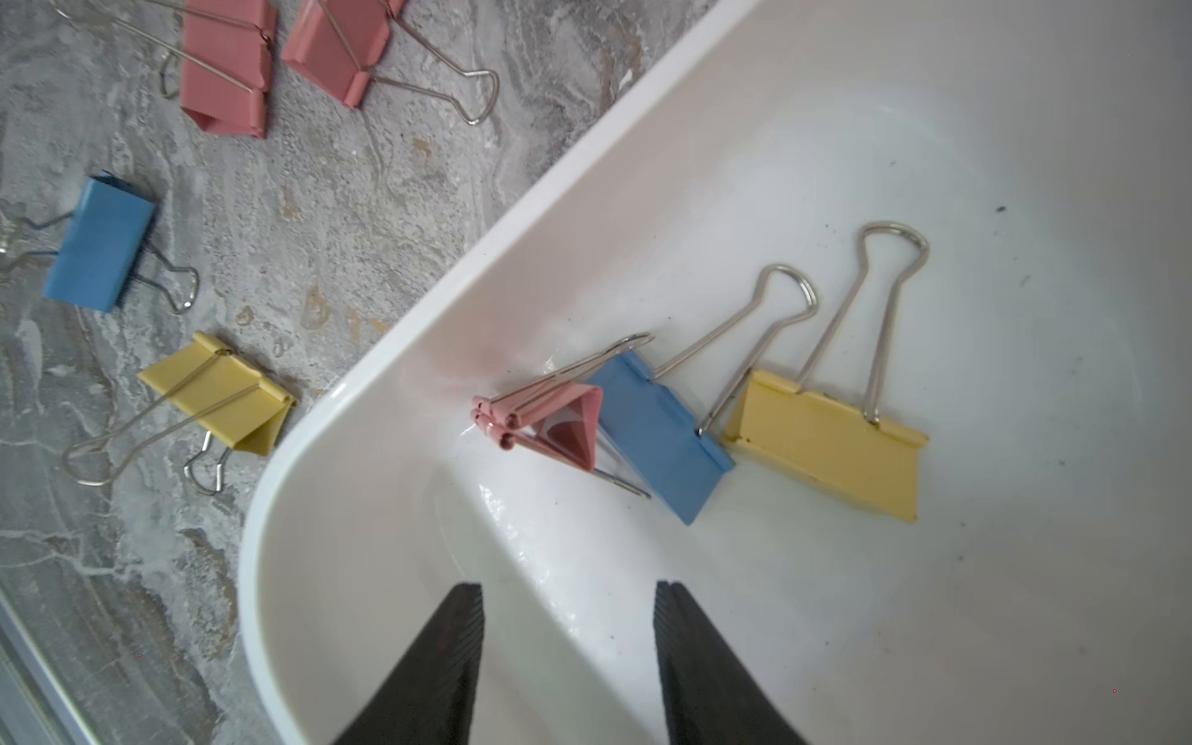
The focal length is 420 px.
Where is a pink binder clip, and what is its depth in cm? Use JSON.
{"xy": [337, 40], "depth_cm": 14.9}
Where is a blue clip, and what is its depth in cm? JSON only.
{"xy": [680, 461], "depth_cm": 12.8}
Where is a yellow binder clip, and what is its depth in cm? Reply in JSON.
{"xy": [829, 441], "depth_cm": 12.1}
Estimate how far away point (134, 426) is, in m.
0.18
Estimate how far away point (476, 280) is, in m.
0.09
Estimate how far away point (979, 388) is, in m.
0.12
